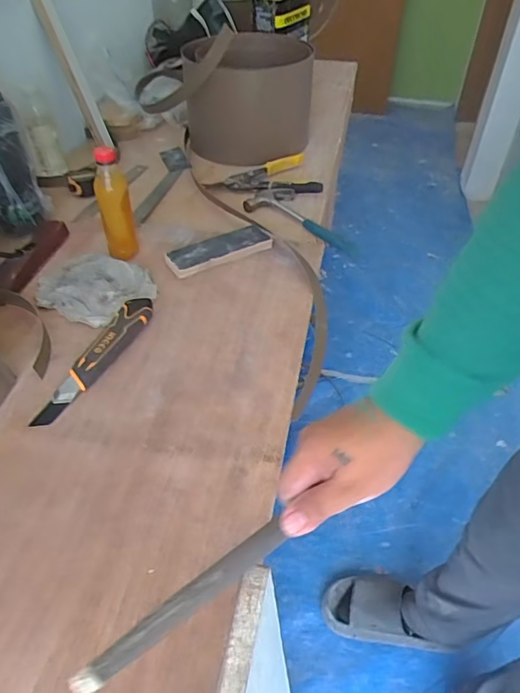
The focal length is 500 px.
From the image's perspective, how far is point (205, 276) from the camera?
800 mm

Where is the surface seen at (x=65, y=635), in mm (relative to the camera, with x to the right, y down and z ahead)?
(-171, 254, 436)

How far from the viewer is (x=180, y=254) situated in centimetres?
81.5

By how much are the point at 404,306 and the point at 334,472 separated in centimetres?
145.8

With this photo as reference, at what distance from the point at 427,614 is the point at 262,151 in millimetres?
1181

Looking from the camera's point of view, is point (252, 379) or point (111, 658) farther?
point (252, 379)

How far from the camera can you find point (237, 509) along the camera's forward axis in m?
0.517

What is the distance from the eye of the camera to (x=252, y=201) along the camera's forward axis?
0.974 metres

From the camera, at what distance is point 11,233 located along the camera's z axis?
86.9 cm

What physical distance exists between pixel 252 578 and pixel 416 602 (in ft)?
2.376

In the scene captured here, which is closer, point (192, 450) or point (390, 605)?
point (192, 450)

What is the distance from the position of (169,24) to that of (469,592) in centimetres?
172.1

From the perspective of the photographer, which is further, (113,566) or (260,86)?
(260,86)

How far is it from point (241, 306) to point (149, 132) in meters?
0.708

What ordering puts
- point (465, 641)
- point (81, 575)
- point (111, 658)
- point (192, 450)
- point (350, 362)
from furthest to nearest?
point (350, 362) > point (465, 641) > point (192, 450) > point (81, 575) > point (111, 658)

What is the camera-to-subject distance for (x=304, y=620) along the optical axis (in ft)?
3.332

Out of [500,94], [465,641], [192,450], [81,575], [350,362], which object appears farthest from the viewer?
[500,94]

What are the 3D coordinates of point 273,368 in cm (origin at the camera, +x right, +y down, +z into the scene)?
(1.8, 2.9, 65.6)

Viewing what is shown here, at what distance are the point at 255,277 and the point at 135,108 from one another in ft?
2.217

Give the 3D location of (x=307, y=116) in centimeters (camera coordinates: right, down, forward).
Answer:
(12.2, -59.8, 129.2)

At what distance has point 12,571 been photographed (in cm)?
47.6

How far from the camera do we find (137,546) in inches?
19.39

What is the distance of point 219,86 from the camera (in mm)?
1029
